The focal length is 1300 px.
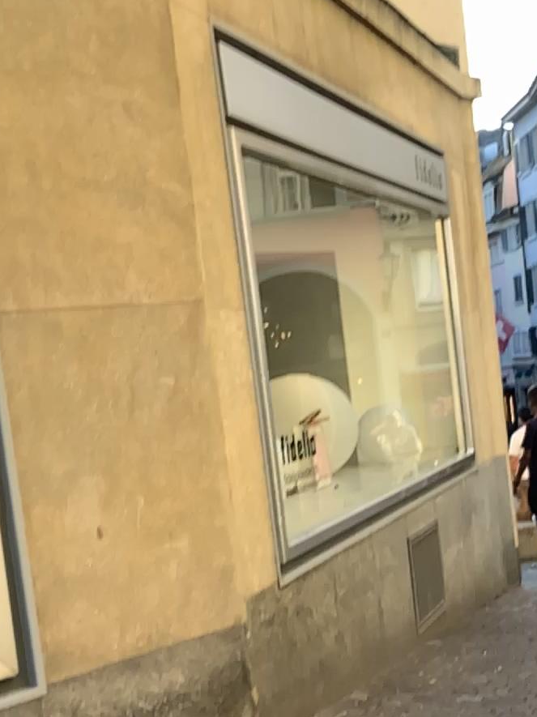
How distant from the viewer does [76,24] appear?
4458 millimetres

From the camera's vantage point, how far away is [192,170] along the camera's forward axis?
479 cm

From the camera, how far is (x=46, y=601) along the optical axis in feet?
13.6

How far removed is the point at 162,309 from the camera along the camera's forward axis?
4617 millimetres

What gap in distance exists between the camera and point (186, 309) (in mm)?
4703

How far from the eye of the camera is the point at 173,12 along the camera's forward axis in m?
4.83

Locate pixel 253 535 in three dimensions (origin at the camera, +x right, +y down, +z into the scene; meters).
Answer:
(-0.06, 0.66, 4.84)

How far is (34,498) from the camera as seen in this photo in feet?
13.6

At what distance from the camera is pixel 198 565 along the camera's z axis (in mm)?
4637

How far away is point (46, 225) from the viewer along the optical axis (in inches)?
168
